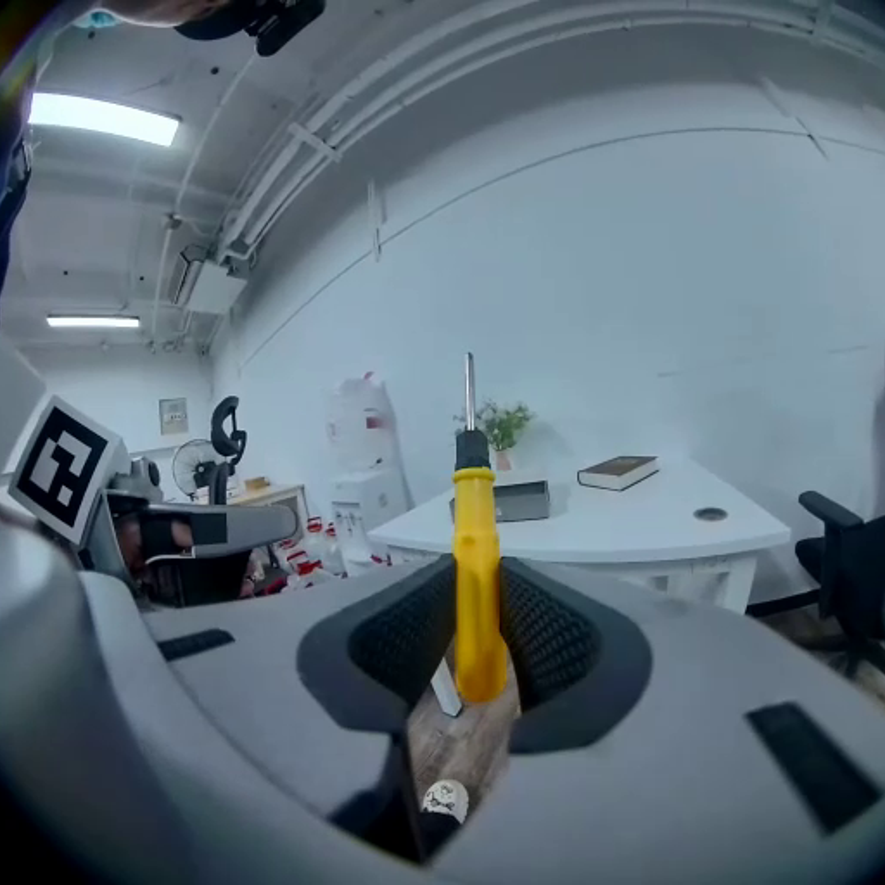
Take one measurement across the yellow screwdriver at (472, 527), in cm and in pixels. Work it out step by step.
Actual span: about 1.9 cm
Edges: (453, 528), (496, 527)
Span in the image = sqrt((496 - 453)^2 + (528 - 527)^2) = 43 px
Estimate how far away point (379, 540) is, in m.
0.65
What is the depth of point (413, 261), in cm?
125.6
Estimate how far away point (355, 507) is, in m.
1.16
